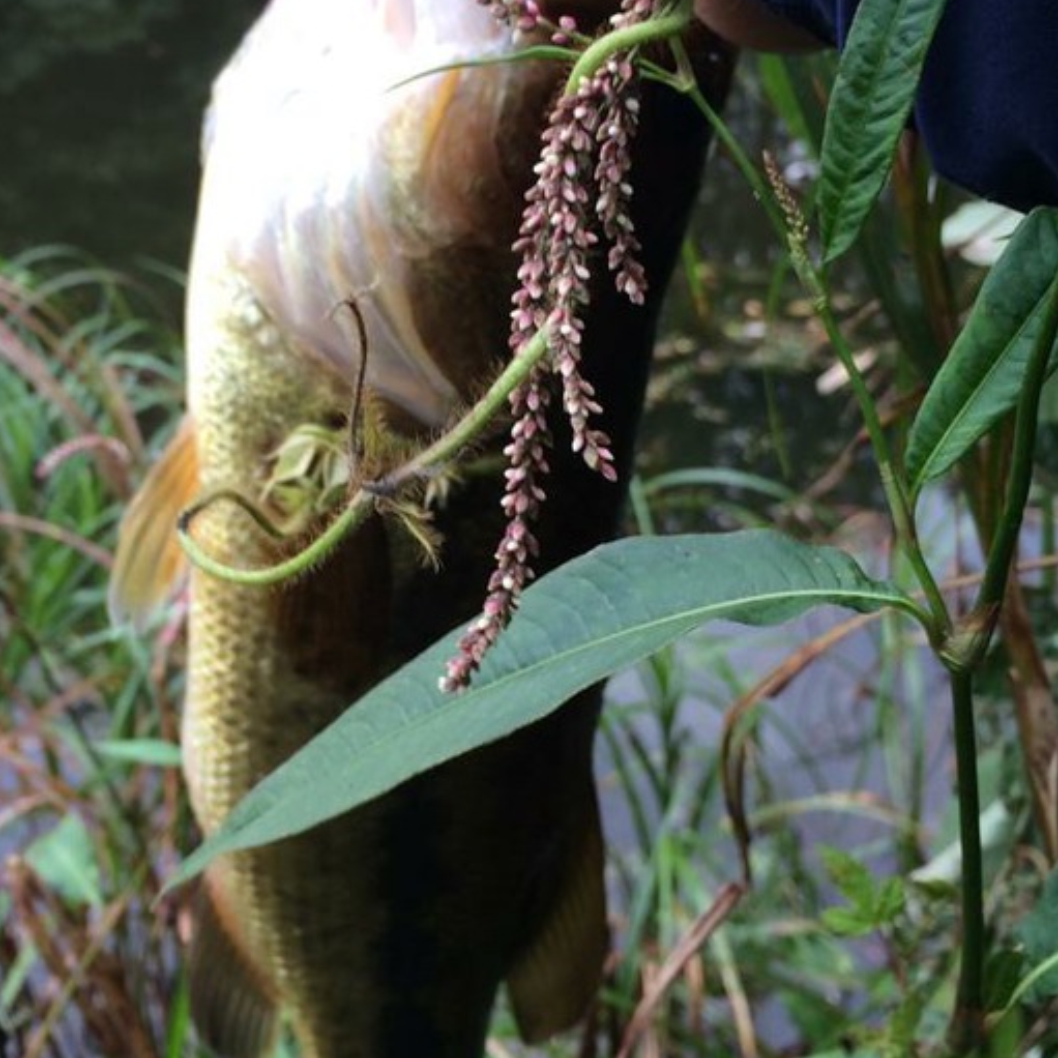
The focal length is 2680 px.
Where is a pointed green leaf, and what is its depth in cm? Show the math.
Position in the image: (545, 663)
Edge pixels: (179, 874), (843, 551)
Span in the image = √((843 - 179)² + (874 - 551)²) = 738 px
Real span ≈ 12.0 cm
Depth = focal length · real span / span in the image = 2680 · 12.0 / 738 = 43.6 cm
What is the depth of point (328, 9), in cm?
62.6
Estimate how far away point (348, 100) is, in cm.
62.6
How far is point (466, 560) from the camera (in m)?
0.641
